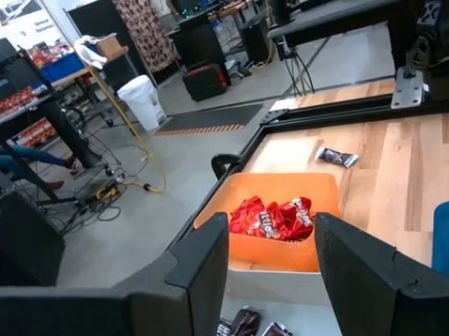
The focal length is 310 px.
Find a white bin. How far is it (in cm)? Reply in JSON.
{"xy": [136, 93], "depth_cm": 382.2}
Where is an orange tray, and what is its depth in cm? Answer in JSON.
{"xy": [278, 254], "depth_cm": 36.6}
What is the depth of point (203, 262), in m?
0.07
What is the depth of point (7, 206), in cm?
209.8
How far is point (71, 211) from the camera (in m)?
2.93
